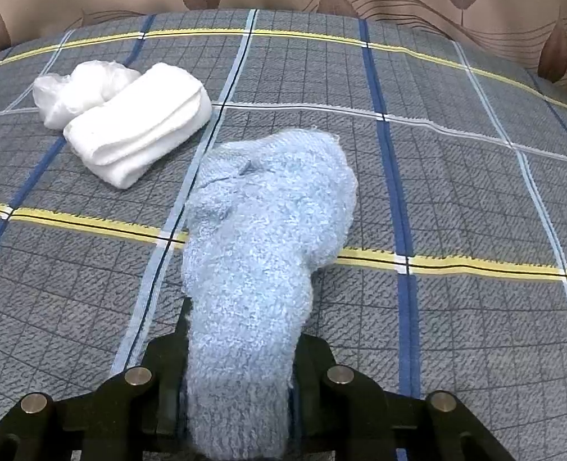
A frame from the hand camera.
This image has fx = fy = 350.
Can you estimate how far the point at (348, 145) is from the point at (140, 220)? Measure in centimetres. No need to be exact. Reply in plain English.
Straight-line distance, the point at (140, 220) to the point at (348, 145): 12 centimetres.

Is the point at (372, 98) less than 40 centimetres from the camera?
yes

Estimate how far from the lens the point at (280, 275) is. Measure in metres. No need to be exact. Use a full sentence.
The camera is separated from the point at (280, 275) by 0.09 metres.

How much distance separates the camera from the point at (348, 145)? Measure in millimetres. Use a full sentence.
The point at (348, 145) lies at roughly 191 millimetres from the camera.

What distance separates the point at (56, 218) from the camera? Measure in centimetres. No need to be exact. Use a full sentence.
The point at (56, 218) sits 15 centimetres from the camera.

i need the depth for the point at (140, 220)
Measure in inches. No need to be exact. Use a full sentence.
The point at (140, 220) sits 6 inches from the camera.

